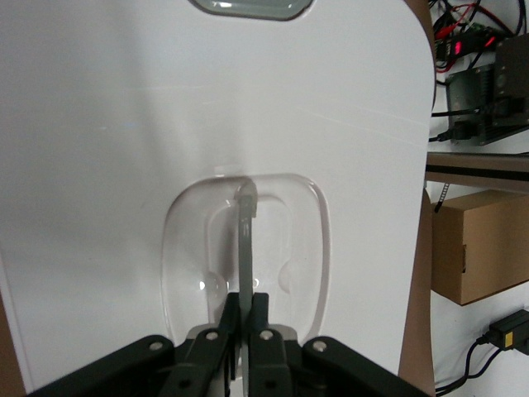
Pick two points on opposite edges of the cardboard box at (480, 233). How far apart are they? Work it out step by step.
Actual size ≈ 18.0 cm
Opposite edges: (480, 193), (480, 298)
Apparent size = 298 − 193 = 105 px
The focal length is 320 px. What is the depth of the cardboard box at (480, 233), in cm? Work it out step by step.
Distance from the camera = focal length × actual size / apparent size = 320 × 18.0 / 105 = 54.9 cm
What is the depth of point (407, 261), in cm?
22.0
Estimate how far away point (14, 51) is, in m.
0.134
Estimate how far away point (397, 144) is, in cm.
19.6
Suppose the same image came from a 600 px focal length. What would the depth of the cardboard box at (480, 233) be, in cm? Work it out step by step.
Distance from the camera = focal length × actual size / apparent size = 600 × 18.0 / 105 = 102.9 cm
